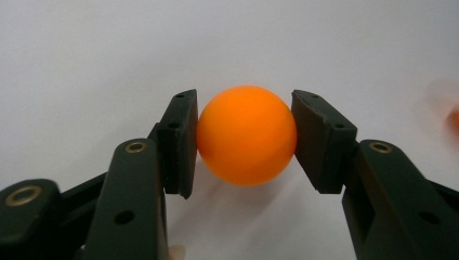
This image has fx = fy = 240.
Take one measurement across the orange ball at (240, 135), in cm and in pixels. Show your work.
True size ≈ 4.0 cm
Opposite edges: (196, 135), (297, 135)
Size in the image = 297 - 196 = 101 px
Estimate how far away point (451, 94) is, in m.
0.163
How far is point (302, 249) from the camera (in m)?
0.108
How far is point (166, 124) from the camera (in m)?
0.083
